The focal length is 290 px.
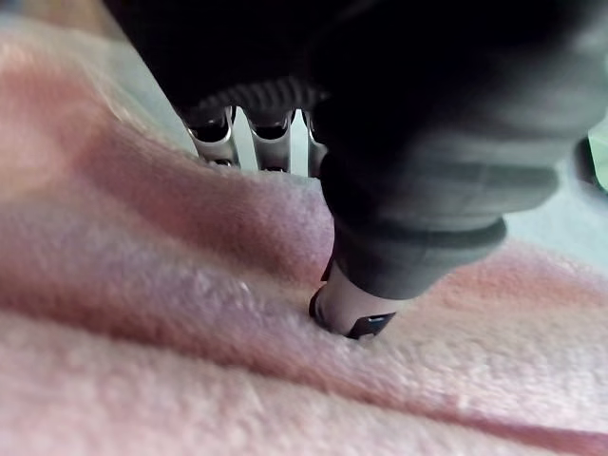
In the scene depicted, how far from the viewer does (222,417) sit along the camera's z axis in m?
0.10

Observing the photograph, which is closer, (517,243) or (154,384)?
(154,384)

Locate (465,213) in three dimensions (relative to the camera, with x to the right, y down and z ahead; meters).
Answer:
(0.033, -0.005, 0.061)

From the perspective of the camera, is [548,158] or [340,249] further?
[340,249]

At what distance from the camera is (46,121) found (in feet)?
0.52

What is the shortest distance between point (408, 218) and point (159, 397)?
10.2cm

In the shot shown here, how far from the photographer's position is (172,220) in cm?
14.1

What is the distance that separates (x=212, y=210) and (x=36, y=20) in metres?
0.17

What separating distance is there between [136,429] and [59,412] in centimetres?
2.4

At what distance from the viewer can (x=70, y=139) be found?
0.16 metres

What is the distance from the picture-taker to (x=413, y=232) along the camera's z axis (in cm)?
6.6

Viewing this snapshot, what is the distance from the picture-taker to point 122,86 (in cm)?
17.0

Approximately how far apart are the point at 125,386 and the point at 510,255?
0.18 meters

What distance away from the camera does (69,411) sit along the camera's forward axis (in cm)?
9.0

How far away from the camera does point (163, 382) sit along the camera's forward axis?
10.1 centimetres

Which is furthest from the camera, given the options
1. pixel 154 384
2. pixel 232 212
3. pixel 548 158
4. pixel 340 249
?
pixel 232 212

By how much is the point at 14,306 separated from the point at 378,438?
146mm

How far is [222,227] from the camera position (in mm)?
140

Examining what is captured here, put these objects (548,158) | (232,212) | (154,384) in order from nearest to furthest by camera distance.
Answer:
(548,158) < (154,384) < (232,212)

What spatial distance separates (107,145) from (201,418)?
15.0 centimetres

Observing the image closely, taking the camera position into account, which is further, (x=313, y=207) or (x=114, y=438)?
(x=313, y=207)

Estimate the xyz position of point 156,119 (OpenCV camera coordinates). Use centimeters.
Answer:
(-9.3, -7.1, 16.8)

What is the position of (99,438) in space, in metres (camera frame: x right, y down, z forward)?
(-0.067, 0.063, 0.088)
